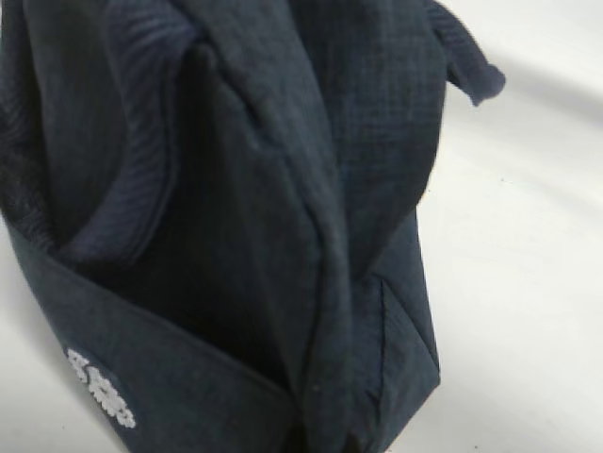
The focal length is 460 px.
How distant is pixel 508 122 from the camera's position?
396 millimetres

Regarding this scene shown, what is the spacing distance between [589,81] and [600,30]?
0.381ft

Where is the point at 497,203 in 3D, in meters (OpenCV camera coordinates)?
(0.141, -0.006, 0.334)

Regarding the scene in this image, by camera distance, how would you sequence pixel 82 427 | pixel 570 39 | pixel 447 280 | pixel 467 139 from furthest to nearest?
pixel 570 39 → pixel 467 139 → pixel 447 280 → pixel 82 427

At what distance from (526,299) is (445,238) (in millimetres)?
60

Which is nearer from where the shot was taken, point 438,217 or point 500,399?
point 500,399

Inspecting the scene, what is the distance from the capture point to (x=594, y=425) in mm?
239

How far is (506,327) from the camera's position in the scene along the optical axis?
270mm

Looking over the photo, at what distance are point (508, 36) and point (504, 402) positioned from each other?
1.275ft

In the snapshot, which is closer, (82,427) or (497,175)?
(82,427)

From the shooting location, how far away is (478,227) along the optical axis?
31.7 cm

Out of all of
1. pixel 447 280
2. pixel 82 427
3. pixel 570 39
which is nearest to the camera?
pixel 82 427

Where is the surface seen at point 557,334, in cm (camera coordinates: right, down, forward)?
(14.8, 7.1, 27.0)

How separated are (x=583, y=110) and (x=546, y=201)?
0.436ft

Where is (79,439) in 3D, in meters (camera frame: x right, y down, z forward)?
(-0.100, 0.103, 0.211)

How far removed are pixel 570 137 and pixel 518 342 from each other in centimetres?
21.0

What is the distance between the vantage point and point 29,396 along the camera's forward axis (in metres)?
0.22

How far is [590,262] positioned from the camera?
1.007ft

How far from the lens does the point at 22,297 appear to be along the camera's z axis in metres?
0.25

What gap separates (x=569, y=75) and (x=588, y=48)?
0.07 meters

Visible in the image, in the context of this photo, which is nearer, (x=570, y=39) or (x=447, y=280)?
(x=447, y=280)

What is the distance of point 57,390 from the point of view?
22.3 centimetres

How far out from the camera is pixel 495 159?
1.194ft
